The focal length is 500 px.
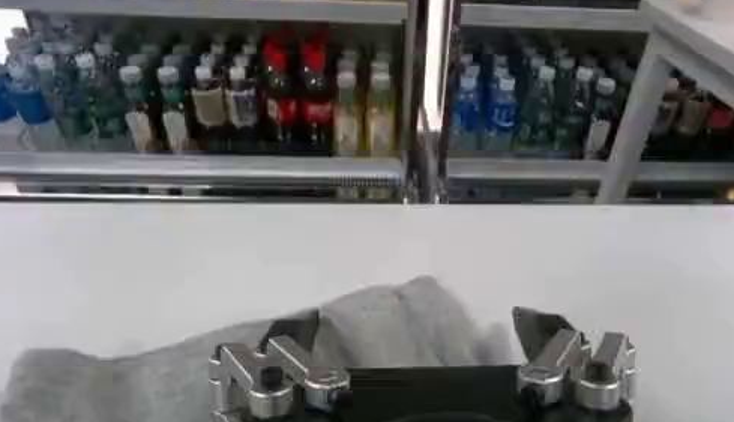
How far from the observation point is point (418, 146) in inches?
40.07

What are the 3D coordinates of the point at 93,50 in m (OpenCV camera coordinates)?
(-0.564, -0.332, 1.076)

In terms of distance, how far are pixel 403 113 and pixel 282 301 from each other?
2.951ft

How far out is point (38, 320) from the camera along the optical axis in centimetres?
22.7

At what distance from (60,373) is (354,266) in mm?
131

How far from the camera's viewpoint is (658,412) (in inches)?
7.35

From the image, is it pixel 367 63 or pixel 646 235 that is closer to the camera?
pixel 646 235

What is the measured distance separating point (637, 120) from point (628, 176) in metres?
0.12

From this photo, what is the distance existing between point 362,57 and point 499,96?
323mm

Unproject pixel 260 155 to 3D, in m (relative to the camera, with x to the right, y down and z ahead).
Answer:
(-0.231, -0.121, 1.111)

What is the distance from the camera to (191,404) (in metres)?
0.19

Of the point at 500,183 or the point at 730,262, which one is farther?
the point at 500,183

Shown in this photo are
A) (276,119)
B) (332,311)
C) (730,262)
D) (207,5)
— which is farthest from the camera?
(276,119)

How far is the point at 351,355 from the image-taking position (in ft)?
0.69

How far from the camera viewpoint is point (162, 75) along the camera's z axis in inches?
40.61

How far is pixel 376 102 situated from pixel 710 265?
85.2cm

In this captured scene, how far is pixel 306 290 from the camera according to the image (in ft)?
0.79

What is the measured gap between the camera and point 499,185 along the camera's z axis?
1.08 m

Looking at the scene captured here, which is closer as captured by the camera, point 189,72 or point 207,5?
point 207,5

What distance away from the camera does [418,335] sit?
8.54 inches

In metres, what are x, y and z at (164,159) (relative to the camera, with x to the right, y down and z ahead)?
(-0.430, -0.108, 1.097)

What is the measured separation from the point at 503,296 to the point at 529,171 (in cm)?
89.9

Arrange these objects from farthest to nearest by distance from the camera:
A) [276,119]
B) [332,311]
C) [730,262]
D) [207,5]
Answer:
[276,119] → [207,5] → [730,262] → [332,311]
